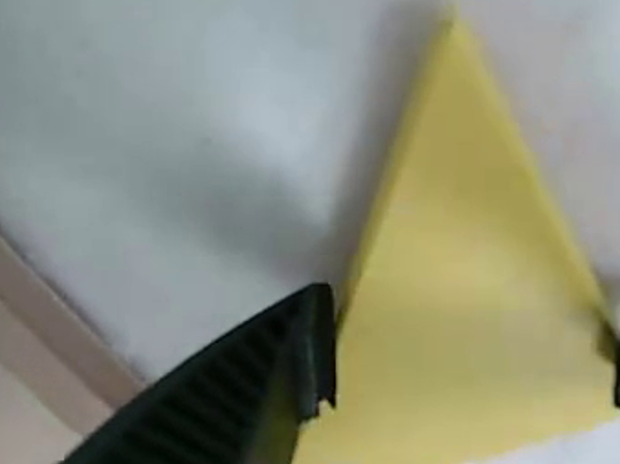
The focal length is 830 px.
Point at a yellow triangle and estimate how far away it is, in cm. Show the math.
Pixel: (477, 237)
Opposite edges: (353, 260), (612, 333)
Apparent size = √((612 − 353)² + (333 − 260)²) = 269 px
Real size ≈ 3.9 cm
Distance from the camera = focal length × real size / apparent size = 830 × 3.9 / 269 = 12.0 cm
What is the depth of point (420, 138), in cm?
10.9
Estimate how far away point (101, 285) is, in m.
0.135
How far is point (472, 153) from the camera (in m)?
0.110
